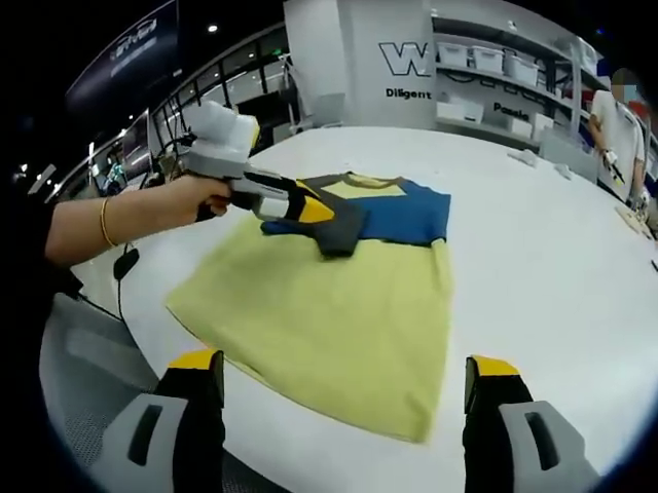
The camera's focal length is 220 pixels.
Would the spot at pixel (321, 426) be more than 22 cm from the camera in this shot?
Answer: nope
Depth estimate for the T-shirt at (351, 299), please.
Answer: ~23.0 cm
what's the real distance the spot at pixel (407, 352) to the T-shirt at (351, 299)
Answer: ~8.3 cm
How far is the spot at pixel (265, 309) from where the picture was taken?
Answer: ~23.1 cm
